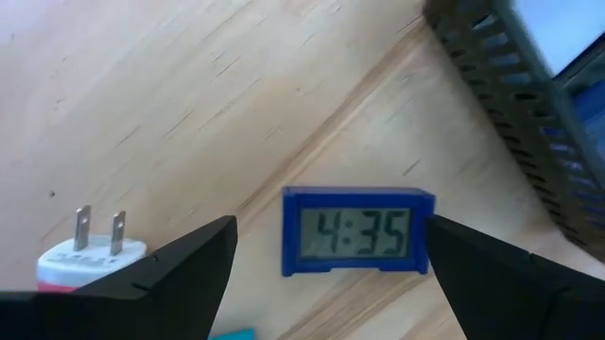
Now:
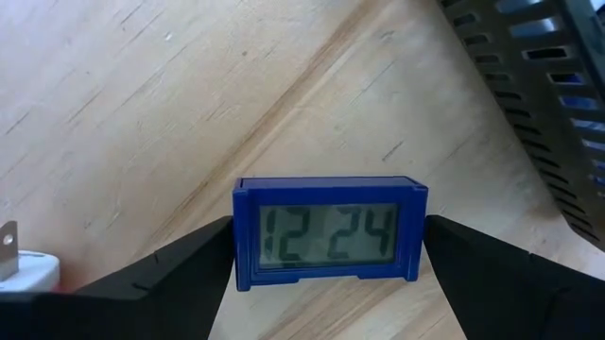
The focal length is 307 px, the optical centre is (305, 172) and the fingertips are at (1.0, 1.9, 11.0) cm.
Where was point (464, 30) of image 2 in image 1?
[468, 75]
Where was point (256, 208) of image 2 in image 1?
[299, 209]
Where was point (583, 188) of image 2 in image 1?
[567, 200]
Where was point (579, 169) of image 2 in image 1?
[559, 183]
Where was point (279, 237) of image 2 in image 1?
[316, 234]
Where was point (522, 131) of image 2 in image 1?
[516, 154]
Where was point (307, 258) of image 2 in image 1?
[338, 251]
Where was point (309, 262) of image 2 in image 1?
[340, 255]
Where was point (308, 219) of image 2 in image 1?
[339, 220]
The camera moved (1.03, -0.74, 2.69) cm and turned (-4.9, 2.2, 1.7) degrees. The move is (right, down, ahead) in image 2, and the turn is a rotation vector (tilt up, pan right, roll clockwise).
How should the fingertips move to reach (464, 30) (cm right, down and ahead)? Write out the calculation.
Match in image 1: (468, 75)
Lens distortion: small
Corrected for the turn = (468, 75) rotated by (4.9, -2.2, -1.7) degrees = (455, 43)
Shift in y = 43 - 30 = 13 px
Pixels from centre = 43 - 172 = -129 px
Depth = (focal length * move down - pixels from centre * move ahead) / shift = (307 * (-0.74) - (-129) * 2.69) / 13 = (-227.18 - (-347.01)) / 13 = 119.83 / 13 = 9.2 cm
Right of the camera = (x - centre x) * depth / focal length = (464 - 305) * 9.2 / 307 = 4.8 cm
Down from the camera = (y - centre y) * depth / focal length = (30 - 172) * 9.2 / 307 = -4.3 cm
From the fingertips = (right, down, depth) - fingertips = (4.8, -4.3, 9.2) - (1.0, 1.9, 11.0) = (3.8, -6.2, -1.8) cm
Between the fingers? no
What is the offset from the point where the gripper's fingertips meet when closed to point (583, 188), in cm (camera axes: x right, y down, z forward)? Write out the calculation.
Match in image 1: (567, 200)
Lens distortion: small
Corrected for the turn = (567, 200) rotated by (4.9, -2.2, -1.7) degrees = (547, 166)
Shift in x = 547 - 583 = -36 px
Pixels from centre = 547 - 305 = 242 px
Depth = (focal length * move right - pixels from centre * move ahead) / shift = (307 * 1.03 - 242 * 2.69) / (-36) = (316.21 - 650.98) / (-36) = -334.77 / (-36) = 9.3 cm
Right of the camera ≈ 8.6 cm
Down from the camera ≈ 0.5 cm
From the fingertips = (right, down, depth) - fingertips = (8.6, 0.5, 9.3) - (1.0, 1.9, 11.0) = (7.6, -1.4, -1.7) cm
Between the fingers? no
